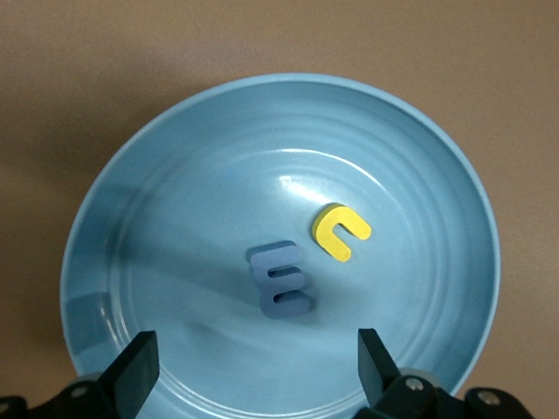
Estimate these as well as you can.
[request] Tell me the distance between the slate-blue letter near (280, 280) and the surface at (280, 146). No need to be exact.
[reply] 6 centimetres.
[request] Can you tell how far the slate-blue letter near (280, 280) is from the camera? No need to be exact.
[reply] 16 centimetres.
[request] Give the depth of the blue plate near (113, 254) relative to the camera. No need to be exact.
[reply] 15 centimetres.
[request] the camera and the yellow letter near (326, 227) more than 30 centimetres apart? Yes or no?
[reply] No.
[request] From where this photo was taken, how far away is the surface at (251, 235)? No need to be exact.
[reply] 16 centimetres.
[request] If you measured straight from the yellow letter near (326, 227) to the blue plate near (113, 254) with a ruler, what would you get? No need to be exact.
[reply] 10 centimetres.
[request] Guess how far the surface at (280, 146) is from the lens. No need to be exact.
[reply] 16 centimetres.
